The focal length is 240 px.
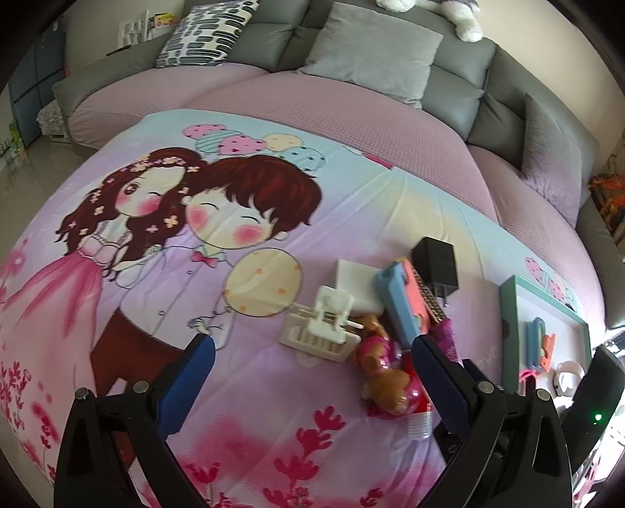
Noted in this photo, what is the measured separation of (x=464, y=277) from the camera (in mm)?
237

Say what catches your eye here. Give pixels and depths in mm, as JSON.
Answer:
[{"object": "white clip", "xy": [323, 321], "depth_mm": 145}]

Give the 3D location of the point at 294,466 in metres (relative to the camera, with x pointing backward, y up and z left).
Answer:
(-0.123, -0.135, 0.012)

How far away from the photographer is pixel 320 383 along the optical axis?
160mm

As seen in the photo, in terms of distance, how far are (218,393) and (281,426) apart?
0.049 m

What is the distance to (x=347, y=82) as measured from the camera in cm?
56.5

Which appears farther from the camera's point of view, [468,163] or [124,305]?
[468,163]

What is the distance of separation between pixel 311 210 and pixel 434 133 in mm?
500

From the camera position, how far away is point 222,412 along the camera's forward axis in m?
0.135

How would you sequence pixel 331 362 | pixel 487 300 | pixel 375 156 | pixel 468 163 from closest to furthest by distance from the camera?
1. pixel 331 362
2. pixel 487 300
3. pixel 375 156
4. pixel 468 163

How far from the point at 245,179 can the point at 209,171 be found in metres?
0.048

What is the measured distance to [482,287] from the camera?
9.22 inches

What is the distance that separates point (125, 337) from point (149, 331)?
2.3 cm

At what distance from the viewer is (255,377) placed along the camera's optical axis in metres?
0.154

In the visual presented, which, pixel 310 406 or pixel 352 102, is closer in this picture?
pixel 310 406

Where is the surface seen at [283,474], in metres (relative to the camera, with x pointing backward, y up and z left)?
(-0.119, -0.140, 0.019)

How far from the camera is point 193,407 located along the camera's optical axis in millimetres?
132

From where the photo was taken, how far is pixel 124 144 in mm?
256
